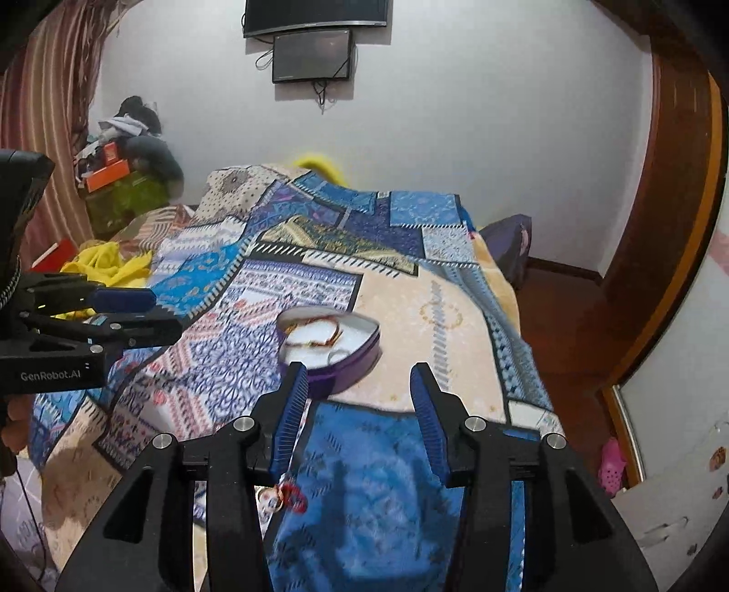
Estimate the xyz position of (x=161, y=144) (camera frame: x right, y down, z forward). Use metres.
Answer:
(-1.164, -0.947, 1.205)

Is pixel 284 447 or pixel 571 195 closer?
pixel 284 447

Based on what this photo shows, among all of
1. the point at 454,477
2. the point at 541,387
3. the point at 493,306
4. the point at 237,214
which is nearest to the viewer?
the point at 454,477

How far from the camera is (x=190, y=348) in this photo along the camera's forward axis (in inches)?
10.07

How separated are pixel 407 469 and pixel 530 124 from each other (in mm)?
1631

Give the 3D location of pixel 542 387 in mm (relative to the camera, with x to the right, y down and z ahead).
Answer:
(217, 99, 262)

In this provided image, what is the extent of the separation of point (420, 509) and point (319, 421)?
0.336 feet

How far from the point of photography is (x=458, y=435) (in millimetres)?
73

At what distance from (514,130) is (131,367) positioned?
5.474 ft

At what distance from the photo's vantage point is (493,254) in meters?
1.27

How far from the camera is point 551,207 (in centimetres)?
131.5

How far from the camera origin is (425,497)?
0.15 meters

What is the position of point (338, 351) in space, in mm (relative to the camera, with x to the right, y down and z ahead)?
(-15, 44, 248)

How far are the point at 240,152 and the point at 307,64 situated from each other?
2.071ft

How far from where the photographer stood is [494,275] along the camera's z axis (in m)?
0.55

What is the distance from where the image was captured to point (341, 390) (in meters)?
0.23

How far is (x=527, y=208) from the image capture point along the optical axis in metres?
1.35

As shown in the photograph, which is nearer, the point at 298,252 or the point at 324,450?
the point at 324,450

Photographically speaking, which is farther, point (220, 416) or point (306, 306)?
point (306, 306)

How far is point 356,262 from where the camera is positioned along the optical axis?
1.251 ft

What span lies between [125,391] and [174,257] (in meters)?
0.48

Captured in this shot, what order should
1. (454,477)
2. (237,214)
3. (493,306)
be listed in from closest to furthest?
(454,477)
(493,306)
(237,214)

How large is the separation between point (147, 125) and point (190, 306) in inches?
67.33
